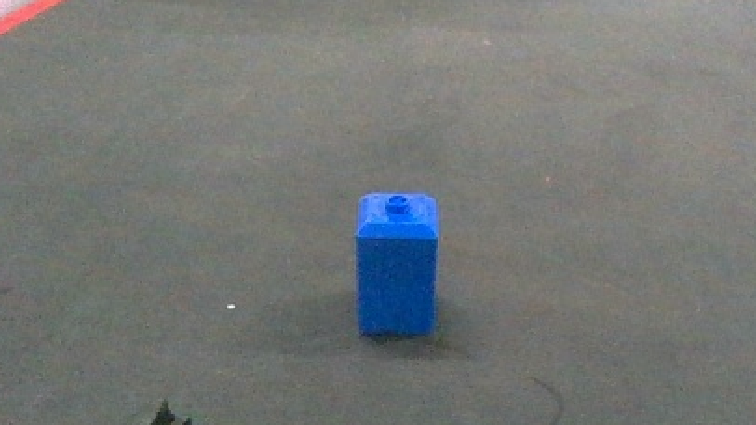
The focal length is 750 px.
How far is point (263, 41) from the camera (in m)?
0.97
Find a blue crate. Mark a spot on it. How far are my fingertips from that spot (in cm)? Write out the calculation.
Where the fingertips would meet: at (505, 409), depth ≈ 10.0 cm
Blue crate: at (397, 232), depth ≈ 42.0 cm
Ahead = object depth − fingertip depth = 42.0 − 10.0 = 32.0 cm
Right of the fingertips ≈ -3.3 cm
Down from the fingertips ≈ -2.7 cm
Distance = √(ahead² + right² + down²) = √(32.0² + (-3.3)² + (-2.7)²) = 32.3 cm
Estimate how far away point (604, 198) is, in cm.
62.9
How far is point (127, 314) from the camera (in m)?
0.46
